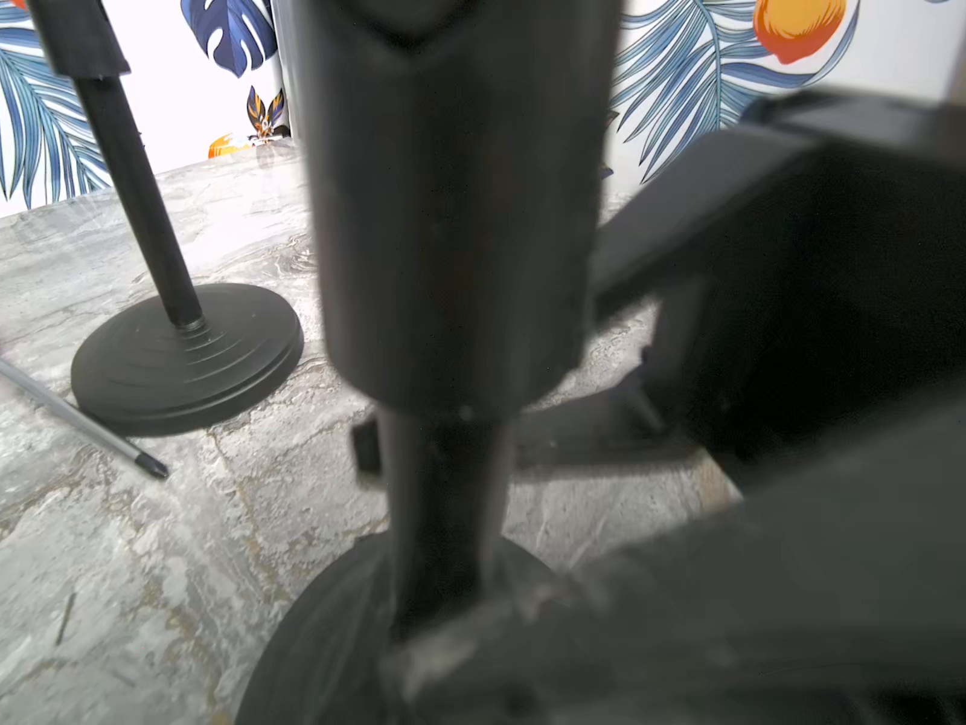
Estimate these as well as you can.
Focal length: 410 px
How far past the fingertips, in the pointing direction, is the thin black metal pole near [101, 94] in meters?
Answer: 0.116 m
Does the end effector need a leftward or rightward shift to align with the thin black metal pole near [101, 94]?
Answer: left
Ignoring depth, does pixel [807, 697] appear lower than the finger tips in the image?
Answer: yes
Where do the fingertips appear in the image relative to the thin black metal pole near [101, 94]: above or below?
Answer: below
